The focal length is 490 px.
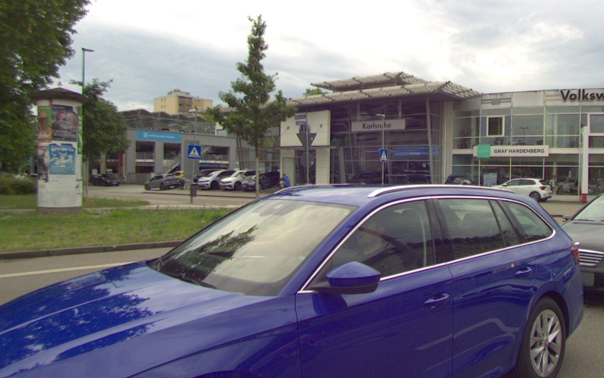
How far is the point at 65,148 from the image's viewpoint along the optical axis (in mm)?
17539

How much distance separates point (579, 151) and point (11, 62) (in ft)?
109

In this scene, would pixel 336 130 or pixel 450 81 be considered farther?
pixel 336 130

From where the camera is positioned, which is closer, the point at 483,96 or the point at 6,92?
the point at 6,92

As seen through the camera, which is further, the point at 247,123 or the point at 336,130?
the point at 336,130

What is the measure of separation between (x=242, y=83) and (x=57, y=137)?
21.8 ft

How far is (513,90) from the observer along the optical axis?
3295 cm

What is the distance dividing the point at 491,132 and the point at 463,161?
4.30m

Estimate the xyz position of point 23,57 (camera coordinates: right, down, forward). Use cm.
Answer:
(-1343, -613, 2485)

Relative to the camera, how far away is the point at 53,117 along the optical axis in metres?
17.3

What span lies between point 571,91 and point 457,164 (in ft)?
29.6

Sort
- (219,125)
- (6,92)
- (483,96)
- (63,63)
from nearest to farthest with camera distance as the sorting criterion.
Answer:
(219,125) < (6,92) < (63,63) < (483,96)

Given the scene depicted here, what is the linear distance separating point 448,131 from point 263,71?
22397 mm

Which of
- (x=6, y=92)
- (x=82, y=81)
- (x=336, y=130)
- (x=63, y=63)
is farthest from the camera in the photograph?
(x=336, y=130)

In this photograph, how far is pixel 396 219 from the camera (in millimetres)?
3103

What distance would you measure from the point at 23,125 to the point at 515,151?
96.3 feet

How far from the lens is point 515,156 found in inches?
1344

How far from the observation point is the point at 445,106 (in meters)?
36.0

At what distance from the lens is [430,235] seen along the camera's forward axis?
4.20m

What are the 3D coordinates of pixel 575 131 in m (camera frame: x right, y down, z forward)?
(18.25, -3.70, 31.12)

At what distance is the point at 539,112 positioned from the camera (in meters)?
32.1

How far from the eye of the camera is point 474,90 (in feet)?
108

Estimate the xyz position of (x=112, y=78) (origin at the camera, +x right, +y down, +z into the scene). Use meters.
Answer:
(-9.35, -5.29, 25.07)
